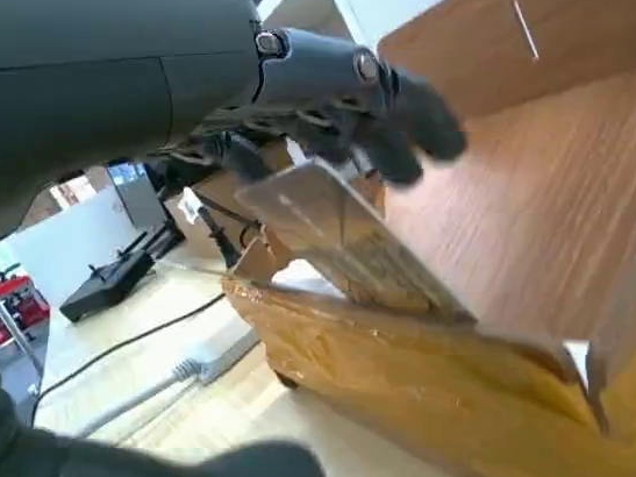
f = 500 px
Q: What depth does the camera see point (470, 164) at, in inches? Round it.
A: 10 in
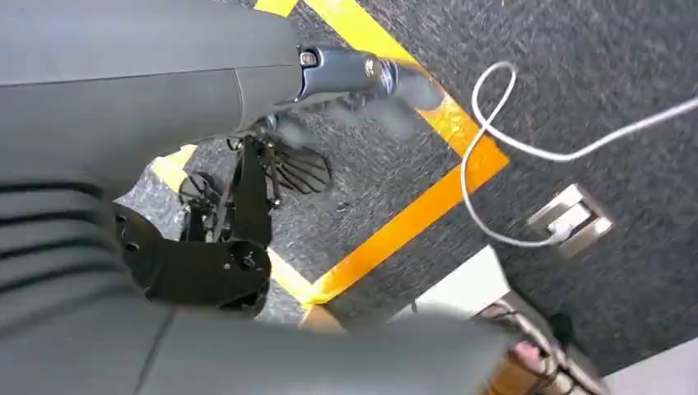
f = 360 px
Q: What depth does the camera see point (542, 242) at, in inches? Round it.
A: 32 in
